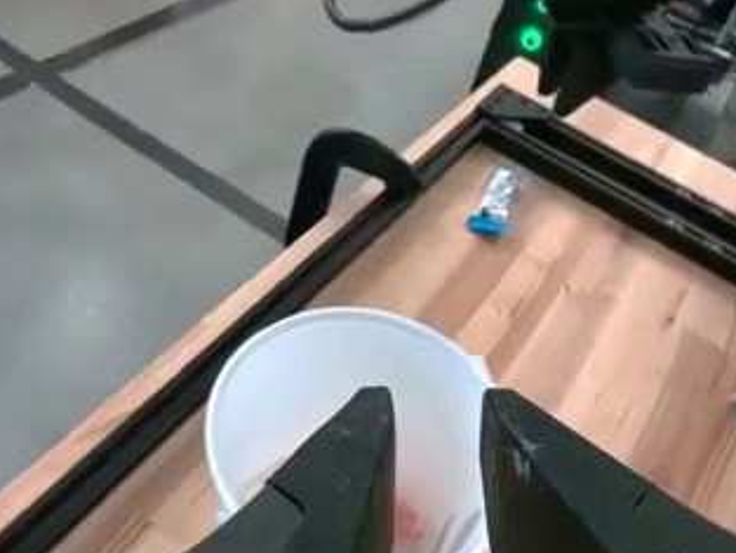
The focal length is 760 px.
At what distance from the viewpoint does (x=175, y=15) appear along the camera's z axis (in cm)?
245.8

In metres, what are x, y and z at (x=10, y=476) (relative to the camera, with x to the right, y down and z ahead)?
(-0.615, 0.344, 1.300)

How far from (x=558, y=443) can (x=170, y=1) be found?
8.814 ft

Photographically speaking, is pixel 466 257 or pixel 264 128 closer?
pixel 466 257

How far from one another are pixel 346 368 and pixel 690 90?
0.251 metres

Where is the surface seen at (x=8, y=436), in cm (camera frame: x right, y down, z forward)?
(-64.3, 28.6, 135.2)

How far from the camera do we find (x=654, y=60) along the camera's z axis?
0.423 meters

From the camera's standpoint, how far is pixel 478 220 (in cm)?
64.8

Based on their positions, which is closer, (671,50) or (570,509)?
(570,509)

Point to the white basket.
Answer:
(320, 396)

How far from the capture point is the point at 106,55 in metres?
2.228

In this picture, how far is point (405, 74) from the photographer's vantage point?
2.517 m

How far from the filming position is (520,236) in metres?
0.652

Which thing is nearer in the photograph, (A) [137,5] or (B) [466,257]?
(B) [466,257]

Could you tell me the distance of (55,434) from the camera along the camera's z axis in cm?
137.1

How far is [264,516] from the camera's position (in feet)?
0.222

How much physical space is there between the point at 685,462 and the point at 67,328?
1.313 meters

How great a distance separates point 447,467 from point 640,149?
50.8cm
